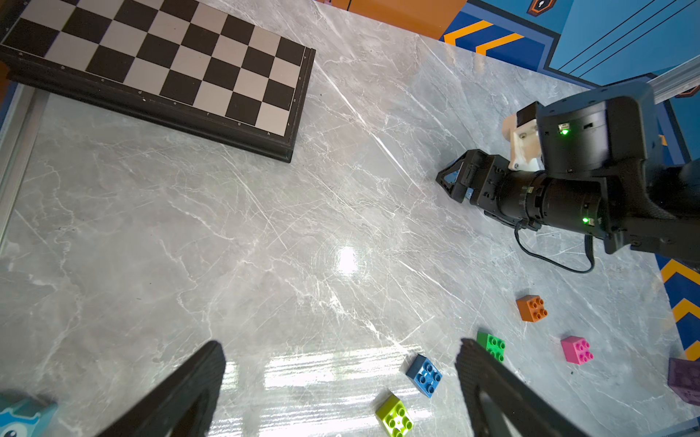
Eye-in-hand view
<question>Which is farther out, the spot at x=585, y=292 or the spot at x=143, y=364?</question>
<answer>I think the spot at x=585, y=292.</answer>
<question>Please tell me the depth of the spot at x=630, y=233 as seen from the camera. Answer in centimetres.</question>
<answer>20.7 cm, roughly.</answer>
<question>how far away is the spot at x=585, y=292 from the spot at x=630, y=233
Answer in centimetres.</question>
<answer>About 36.4 cm, straight-line.</answer>
